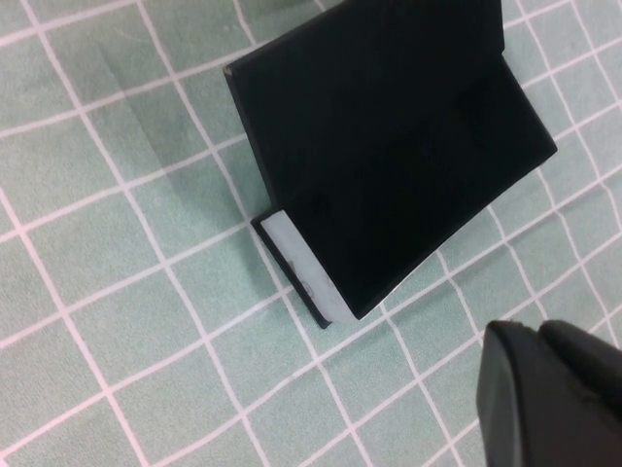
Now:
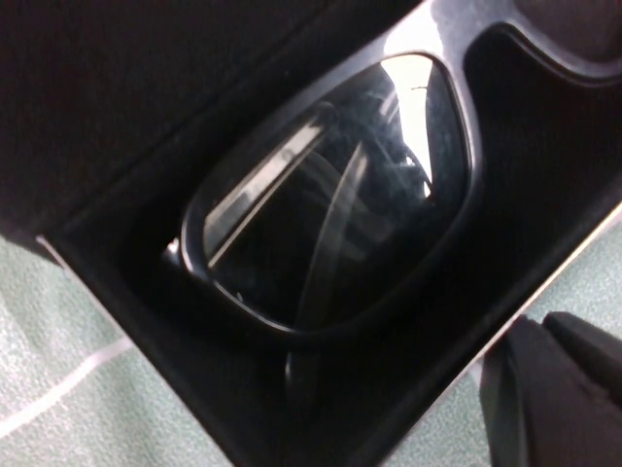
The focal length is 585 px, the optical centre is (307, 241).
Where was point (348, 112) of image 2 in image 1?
[381, 169]
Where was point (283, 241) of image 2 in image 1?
[352, 209]
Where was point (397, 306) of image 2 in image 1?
[381, 238]
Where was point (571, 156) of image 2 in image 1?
[440, 200]
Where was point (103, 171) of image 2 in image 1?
[308, 173]
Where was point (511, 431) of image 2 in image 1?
on the gripper
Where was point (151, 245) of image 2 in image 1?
[314, 201]
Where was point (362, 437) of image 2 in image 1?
[371, 275]
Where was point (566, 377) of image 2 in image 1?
on the gripper
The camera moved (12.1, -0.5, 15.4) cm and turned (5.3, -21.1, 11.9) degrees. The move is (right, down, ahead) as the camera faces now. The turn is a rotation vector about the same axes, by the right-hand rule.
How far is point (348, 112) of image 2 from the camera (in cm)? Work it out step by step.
Match in image 1: (381, 169)
Lens distortion: small
Corrected for the turn = (381, 169) rotated by (-5.3, 21.1, -11.9) degrees = (605, 179)
Parallax in x = 605 - 348 = 257 px
Pixels from centre = 605 - 307 = 298 px
Depth = (focal length * move right - pixels from centre * move ahead) / parallax = (585 * 12.1 - 298 * 15.4) / 257 = (7078.5 - 4589.2) / 257 = 2489.3 / 257 = 9.7 cm
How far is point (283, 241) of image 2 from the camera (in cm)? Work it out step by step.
Match in image 1: (352, 209)
Lens distortion: small
Corrected for the turn = (352, 209) rotated by (-5.3, 21.1, -11.9) degrees = (581, 229)
Parallax in x = 581 - 283 = 298 px
Pixels from centre = 581 - 307 = 274 px
Depth = (focal length * move right - pixels from centre * move ahead) / parallax = (585 * 12.1 - 274 * 15.4) / 298 = (7078.5 - 4219.6) / 298 = 2858.9 / 298 = 9.6 cm
